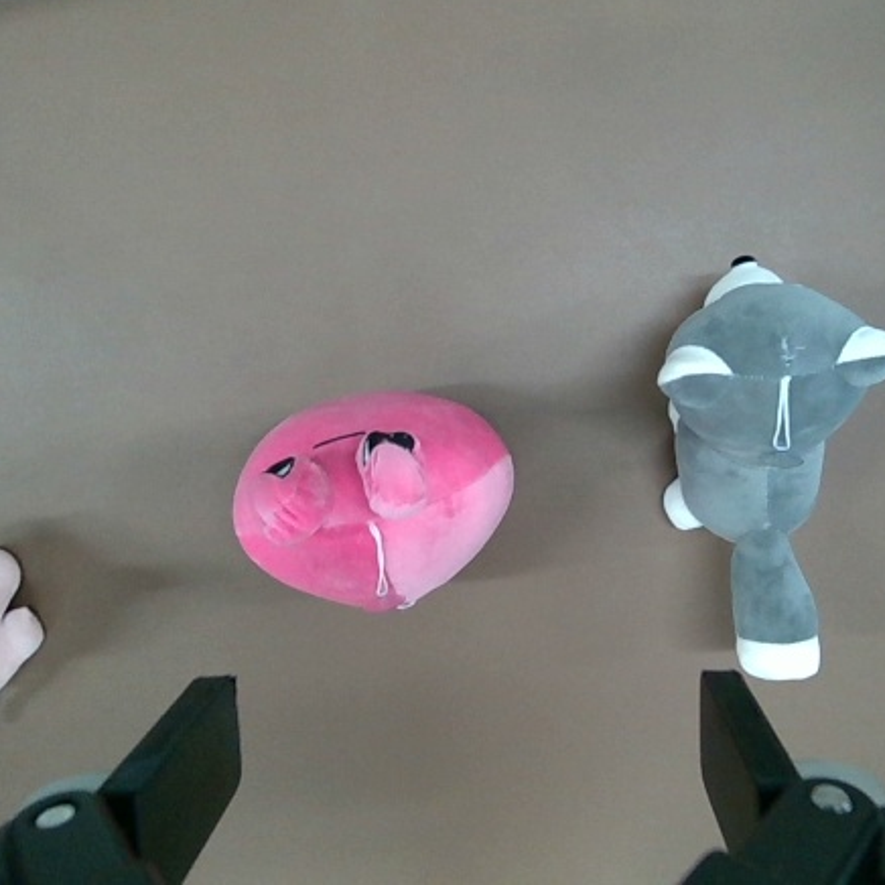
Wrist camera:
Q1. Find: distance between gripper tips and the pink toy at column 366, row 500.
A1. 0.32m

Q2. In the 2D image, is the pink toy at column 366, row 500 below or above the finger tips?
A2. above

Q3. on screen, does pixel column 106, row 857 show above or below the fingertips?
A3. below

